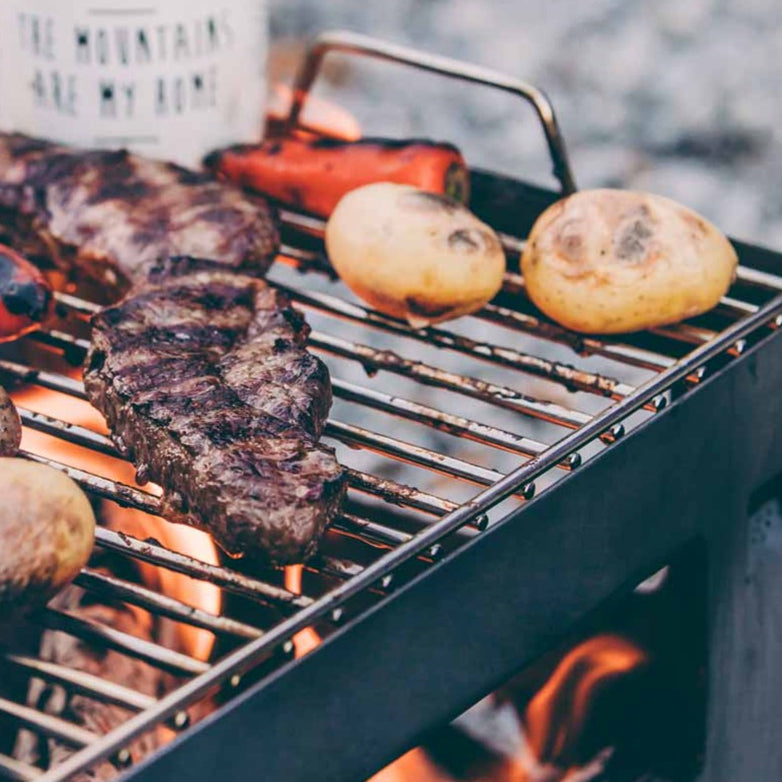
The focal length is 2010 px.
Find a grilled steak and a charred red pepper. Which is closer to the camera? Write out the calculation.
Grilled steak: at (219, 406), depth ≈ 69.7 cm
Charred red pepper: at (340, 169), depth ≈ 88.5 cm
Compare the depths: 69.7 < 88.5
Answer: grilled steak
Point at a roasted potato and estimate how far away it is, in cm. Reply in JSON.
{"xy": [625, 262], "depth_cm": 78.9}
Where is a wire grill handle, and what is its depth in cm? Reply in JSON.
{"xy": [432, 67], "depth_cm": 87.5}
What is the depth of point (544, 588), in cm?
68.4
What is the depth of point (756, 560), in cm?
82.6
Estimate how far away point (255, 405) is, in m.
0.70
